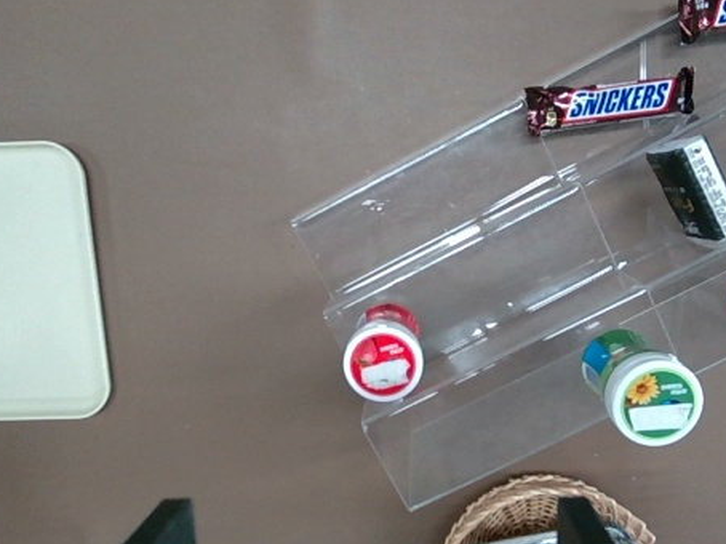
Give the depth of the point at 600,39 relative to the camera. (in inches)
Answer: 20.7
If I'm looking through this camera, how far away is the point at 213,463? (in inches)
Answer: 24.5
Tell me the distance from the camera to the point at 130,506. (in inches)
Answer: 25.3
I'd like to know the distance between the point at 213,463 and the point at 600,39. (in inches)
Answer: 20.5
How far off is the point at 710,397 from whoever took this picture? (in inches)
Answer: 22.2
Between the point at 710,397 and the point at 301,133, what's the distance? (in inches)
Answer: 17.5
